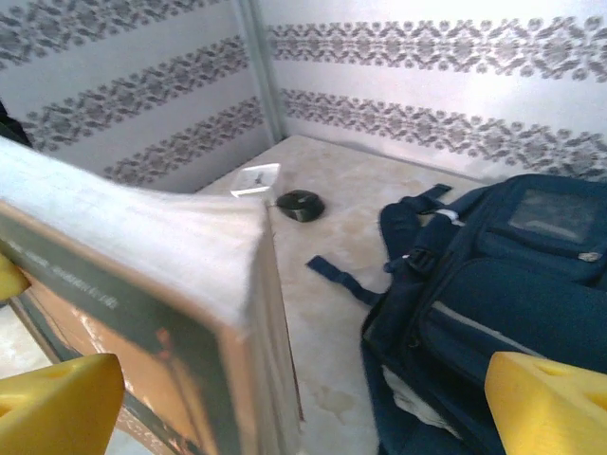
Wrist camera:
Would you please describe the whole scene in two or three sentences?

A navy blue backpack lies on the right of a pale, marbled surface, with a dark computer mouse and a small white item further back. A large boxy object with a pale top edge fills the left foreground, and yellow gripper fingers show at the lower edges of the view. Behind everything are light walls with bands of grey ornamental pattern.

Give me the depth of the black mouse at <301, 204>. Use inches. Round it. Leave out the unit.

24

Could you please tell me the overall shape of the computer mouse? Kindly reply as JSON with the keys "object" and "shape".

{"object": "computer mouse", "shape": "rounded oval"}

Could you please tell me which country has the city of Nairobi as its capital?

Kenya

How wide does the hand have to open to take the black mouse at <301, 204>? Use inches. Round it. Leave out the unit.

3

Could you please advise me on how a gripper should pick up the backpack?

Grip a strap or a firm fold of the fabric and lift slowly, as the bag is soft and may sag or shift.

